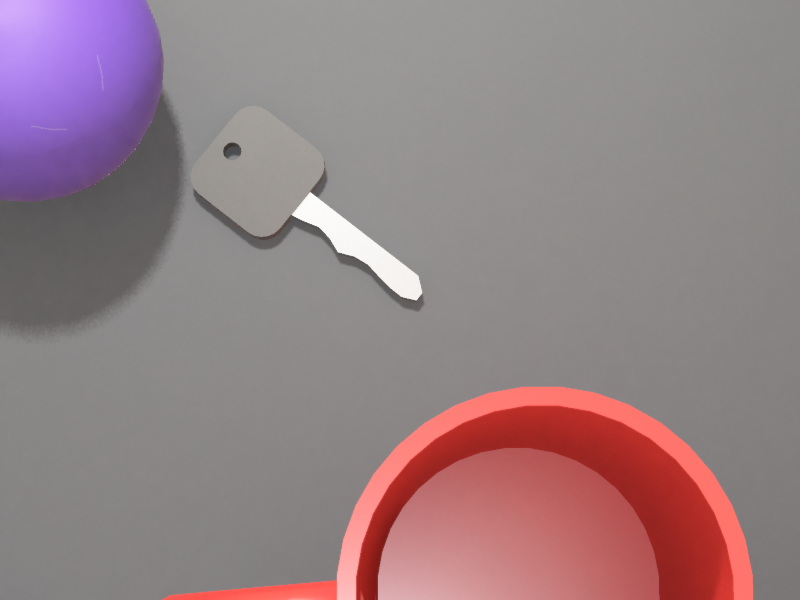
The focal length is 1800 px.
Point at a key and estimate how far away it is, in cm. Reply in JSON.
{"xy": [284, 192], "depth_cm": 39.4}
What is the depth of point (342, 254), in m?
0.394
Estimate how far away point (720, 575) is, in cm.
29.5
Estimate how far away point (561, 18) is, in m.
0.402
